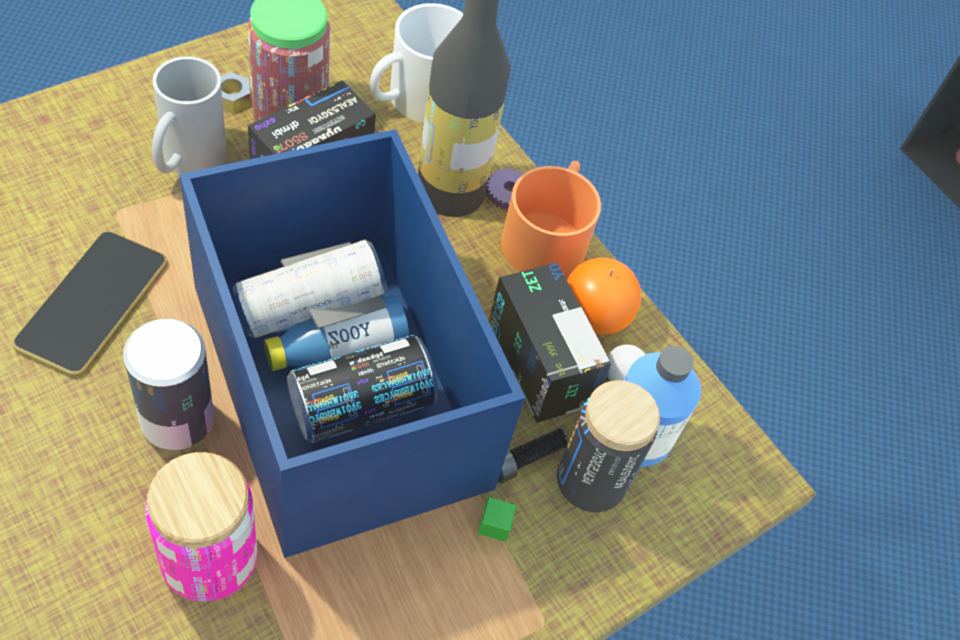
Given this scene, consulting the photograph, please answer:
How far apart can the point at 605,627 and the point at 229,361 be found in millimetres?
400

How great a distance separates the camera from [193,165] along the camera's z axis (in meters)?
1.180

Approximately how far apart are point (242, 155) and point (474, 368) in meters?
0.414

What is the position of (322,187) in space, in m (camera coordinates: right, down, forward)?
(-0.147, -0.124, 1.055)

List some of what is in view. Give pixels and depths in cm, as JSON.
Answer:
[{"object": "jar", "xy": [608, 446], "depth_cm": 93.5}, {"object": "box", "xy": [547, 341], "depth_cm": 104.2}]

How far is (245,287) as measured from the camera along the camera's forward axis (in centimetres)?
101.8

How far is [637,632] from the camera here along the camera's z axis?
1.854m

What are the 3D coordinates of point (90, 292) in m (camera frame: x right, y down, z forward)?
(-0.376, -0.027, 1.089)

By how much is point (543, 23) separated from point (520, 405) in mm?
1915

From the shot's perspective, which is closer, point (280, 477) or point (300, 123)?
point (280, 477)

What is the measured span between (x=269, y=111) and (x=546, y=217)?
1.043ft

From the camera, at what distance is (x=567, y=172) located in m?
1.167

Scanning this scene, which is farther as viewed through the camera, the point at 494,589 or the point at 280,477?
the point at 494,589

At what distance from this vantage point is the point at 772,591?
6.319 ft

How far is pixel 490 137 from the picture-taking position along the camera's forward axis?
3.690ft

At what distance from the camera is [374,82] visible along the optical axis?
1.225 metres

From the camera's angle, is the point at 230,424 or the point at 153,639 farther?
the point at 230,424

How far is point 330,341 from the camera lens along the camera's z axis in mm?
1043
